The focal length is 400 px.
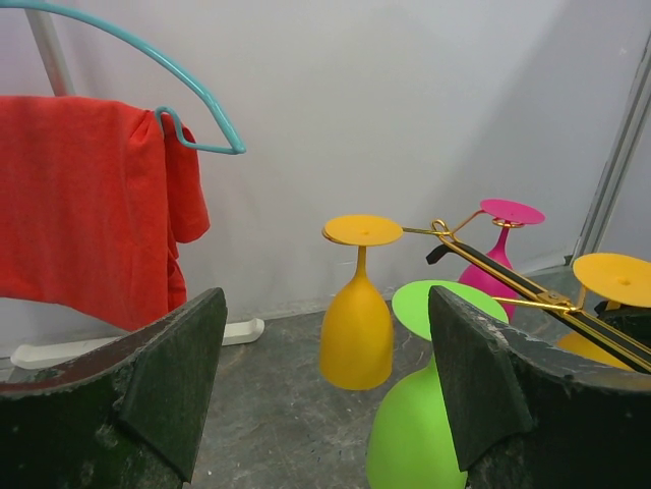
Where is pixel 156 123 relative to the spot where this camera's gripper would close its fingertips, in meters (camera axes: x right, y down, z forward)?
(-0.143, -0.118, 0.177)

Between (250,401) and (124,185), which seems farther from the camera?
(250,401)

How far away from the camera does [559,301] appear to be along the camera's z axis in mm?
295

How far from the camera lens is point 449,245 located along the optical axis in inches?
15.61

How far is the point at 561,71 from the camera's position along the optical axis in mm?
680

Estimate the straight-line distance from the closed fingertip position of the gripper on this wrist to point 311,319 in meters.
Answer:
0.58

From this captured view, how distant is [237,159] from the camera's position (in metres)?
0.58

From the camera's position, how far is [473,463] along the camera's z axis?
0.10 metres

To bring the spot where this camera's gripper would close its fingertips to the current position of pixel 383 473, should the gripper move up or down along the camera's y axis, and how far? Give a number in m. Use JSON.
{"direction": "down", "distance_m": 0.155}

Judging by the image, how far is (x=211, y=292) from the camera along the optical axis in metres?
0.14

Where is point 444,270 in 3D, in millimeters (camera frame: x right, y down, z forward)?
(226, 53, 799)

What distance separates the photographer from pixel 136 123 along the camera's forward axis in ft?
1.07

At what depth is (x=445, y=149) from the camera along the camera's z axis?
673 millimetres

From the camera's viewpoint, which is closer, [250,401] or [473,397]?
[473,397]

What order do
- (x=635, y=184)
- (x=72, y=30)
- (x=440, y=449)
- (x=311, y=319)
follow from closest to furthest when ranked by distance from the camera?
(x=440, y=449) < (x=72, y=30) < (x=311, y=319) < (x=635, y=184)

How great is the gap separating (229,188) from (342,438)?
0.38m

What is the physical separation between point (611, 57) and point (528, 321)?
49.5 cm

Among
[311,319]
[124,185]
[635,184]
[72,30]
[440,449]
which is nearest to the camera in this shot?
[440,449]

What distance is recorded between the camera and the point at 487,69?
2.075 ft

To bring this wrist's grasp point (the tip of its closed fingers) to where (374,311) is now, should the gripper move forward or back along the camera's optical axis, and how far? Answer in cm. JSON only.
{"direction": "forward", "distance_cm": 24.9}

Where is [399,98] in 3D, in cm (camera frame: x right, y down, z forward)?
(10.4, -22.4, 60.9)

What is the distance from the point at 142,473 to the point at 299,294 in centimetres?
63.7

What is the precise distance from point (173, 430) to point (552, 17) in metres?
0.78

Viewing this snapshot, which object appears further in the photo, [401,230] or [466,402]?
[401,230]

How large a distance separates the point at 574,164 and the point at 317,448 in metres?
0.72

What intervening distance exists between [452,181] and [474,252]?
14.30 inches

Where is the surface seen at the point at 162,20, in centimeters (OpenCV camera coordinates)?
(-20.8, -27.3, 48.1)
